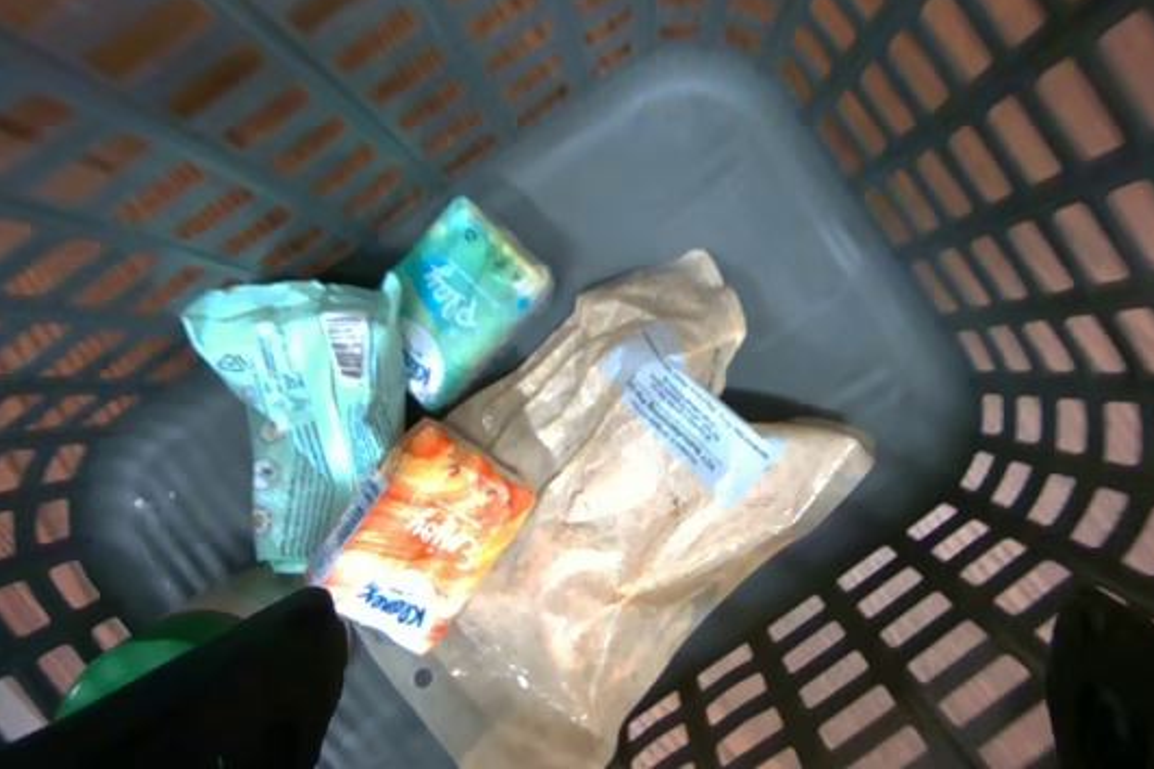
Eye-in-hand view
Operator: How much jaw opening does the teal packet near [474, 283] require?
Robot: around 6.2 cm
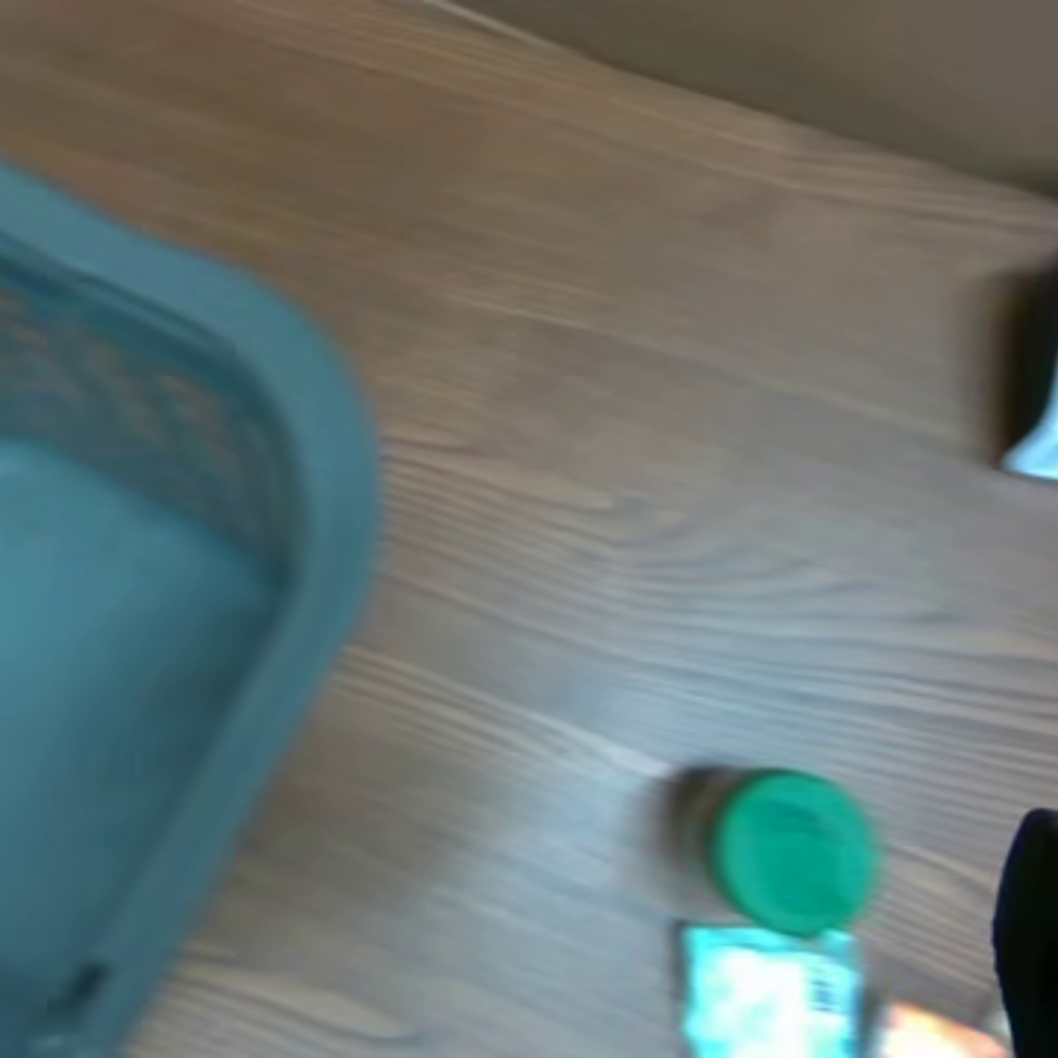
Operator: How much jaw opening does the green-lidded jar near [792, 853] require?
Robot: around 7.0 cm
